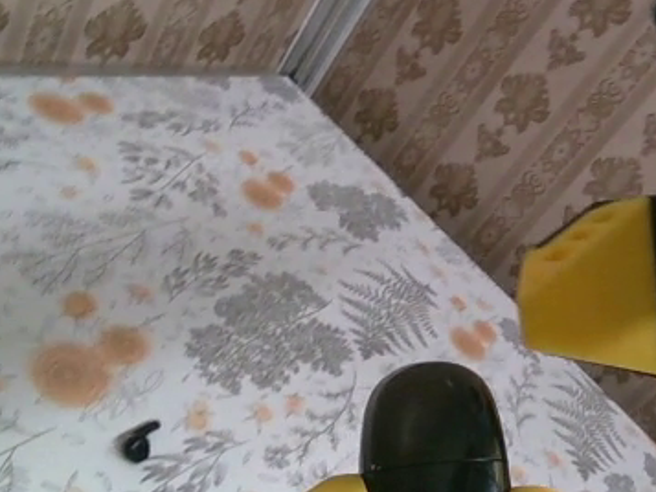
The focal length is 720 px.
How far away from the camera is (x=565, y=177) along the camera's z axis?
0.784 metres

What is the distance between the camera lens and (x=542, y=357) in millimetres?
727

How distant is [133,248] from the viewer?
543 millimetres

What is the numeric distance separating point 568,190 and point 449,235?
0.165 metres

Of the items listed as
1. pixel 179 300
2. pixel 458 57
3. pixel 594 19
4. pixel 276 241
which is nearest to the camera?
pixel 179 300

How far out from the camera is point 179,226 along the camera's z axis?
1.927ft

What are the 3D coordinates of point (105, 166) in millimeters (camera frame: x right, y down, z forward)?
(-173, -63, 596)

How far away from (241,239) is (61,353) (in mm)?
202

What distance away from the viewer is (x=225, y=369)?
0.499m

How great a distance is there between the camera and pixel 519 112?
80.2 cm

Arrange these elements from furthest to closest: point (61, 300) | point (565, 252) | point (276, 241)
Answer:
point (276, 241) > point (61, 300) > point (565, 252)

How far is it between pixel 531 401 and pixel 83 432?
41.1 centimetres

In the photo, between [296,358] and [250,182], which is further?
[250,182]

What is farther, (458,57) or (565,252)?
(458,57)

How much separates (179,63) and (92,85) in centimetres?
15.9

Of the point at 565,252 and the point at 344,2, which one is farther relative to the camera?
the point at 344,2

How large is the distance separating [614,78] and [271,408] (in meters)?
0.509

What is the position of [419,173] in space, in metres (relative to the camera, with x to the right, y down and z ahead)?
(0.116, -0.091, 0.894)

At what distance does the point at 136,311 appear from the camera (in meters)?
0.500

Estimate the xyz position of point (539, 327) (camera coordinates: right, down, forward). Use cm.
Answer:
(5.9, 2.3, 19.5)

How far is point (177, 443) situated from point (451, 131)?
546 millimetres

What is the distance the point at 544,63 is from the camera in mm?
774

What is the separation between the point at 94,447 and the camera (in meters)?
0.411
